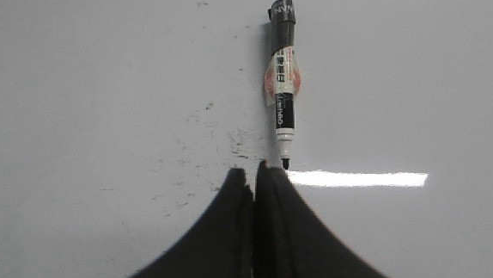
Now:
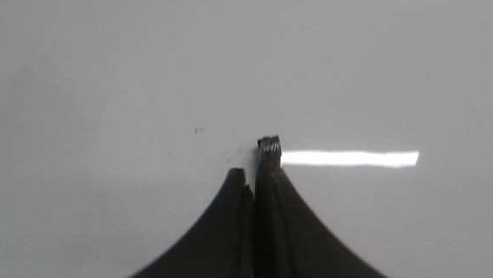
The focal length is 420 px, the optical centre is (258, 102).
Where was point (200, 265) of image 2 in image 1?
on the gripper
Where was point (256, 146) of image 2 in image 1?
[266, 20]
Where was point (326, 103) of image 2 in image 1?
out of view
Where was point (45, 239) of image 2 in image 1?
[24, 117]
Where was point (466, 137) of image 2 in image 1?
out of view
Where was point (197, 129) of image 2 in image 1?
[200, 1]
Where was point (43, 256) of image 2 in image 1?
[21, 135]
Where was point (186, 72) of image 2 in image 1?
out of view
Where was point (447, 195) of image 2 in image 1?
[486, 71]
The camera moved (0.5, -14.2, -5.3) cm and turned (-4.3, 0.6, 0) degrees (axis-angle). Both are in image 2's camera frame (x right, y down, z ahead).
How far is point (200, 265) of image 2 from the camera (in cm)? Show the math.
In image 1: it moves with the camera, so can't triangulate
Estimated depth ~ 6.9 cm
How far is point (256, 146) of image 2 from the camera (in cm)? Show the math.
In image 1: (266, 20)
Lens distortion: small
Corrected for the turn = (266, 20) rotated by (4.3, -0.6, 0) degrees = (262, -13)
Shift in y = -13 - 146 = -159 px
Pixels from centre = -13 - 102 = -115 px
Depth = (focal length * move down - pixels from centre * move ahead) / shift = (420 * (-14.2) - (-115) * (-5.3)) / (-159) = (-5964 - 609.5) / (-159) = -6573.5 / (-159) = 41.3 cm
